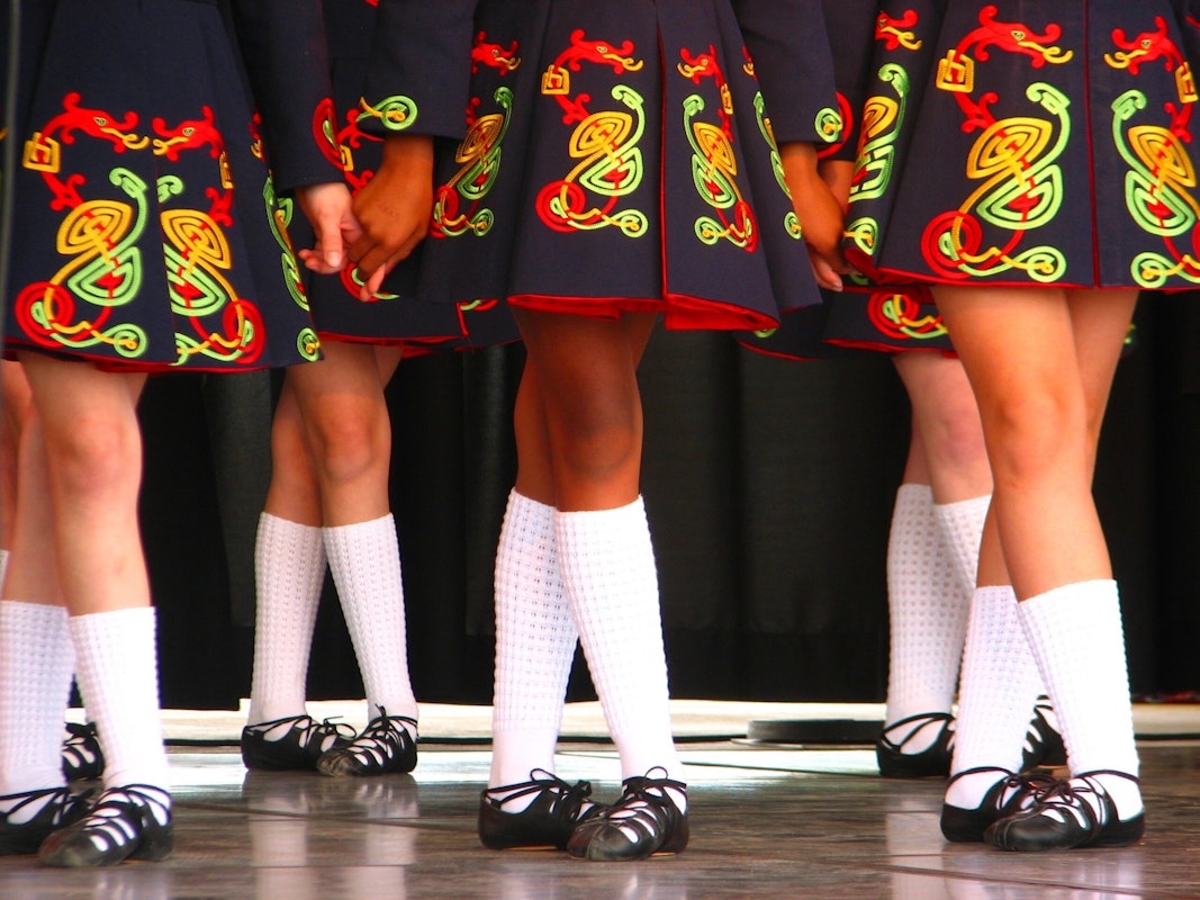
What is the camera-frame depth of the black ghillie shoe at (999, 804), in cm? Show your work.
Opposite edges: (949, 841), (1042, 770)
Actual size parallel to the image plane ≈ 13.2 cm
Size in pixels = √((1042 − 949)² + (841 − 770)²) = 117 px
Focal length ≈ 6390 px
Distance from the camera = focal length × actual size ÷ size in pixels = 6390 × 13.2 ÷ 117 = 720.9 cm
